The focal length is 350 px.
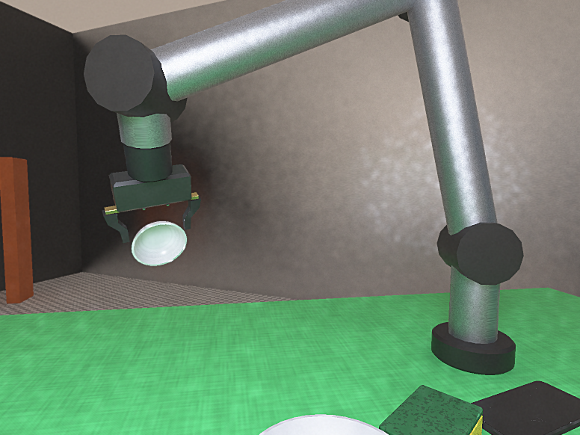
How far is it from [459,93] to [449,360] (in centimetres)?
36.6

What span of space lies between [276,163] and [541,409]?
8.692 ft

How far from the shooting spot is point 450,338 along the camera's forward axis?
50.9 centimetres

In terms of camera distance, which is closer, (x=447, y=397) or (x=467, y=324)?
(x=447, y=397)

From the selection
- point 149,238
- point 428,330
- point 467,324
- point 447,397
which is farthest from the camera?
point 428,330

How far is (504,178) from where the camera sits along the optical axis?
233.9cm

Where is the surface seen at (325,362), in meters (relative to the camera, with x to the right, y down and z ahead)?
(0.051, 0.208, 0.508)

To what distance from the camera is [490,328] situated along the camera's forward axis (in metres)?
0.491

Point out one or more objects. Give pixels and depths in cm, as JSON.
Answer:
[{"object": "bowl", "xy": [158, 243], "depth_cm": 59.4}]

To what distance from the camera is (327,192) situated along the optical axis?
2.784m

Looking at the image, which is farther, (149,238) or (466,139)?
(149,238)

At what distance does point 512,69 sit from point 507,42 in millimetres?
176

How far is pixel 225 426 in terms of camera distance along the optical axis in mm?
369

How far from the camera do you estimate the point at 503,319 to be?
68.2 cm

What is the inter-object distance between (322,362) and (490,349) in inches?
8.94

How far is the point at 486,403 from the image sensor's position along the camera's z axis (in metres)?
0.398

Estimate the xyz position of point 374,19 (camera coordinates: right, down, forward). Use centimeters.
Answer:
(11.4, -26.7, 47.5)

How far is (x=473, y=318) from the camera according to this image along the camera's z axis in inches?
19.37
